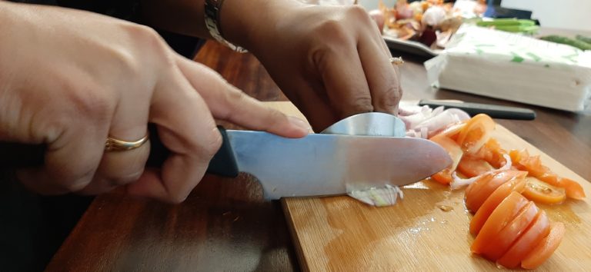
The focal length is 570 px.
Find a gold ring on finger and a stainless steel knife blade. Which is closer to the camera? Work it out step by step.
Gold ring on finger: at (123, 144), depth: about 26.7 cm
Stainless steel knife blade: at (332, 162), depth: about 37.7 cm
Depths: 26.7 < 37.7
Closer: gold ring on finger
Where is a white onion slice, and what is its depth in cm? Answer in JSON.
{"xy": [469, 180], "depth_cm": 41.2}
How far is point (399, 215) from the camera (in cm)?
37.9
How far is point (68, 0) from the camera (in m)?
0.46
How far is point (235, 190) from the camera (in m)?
0.40
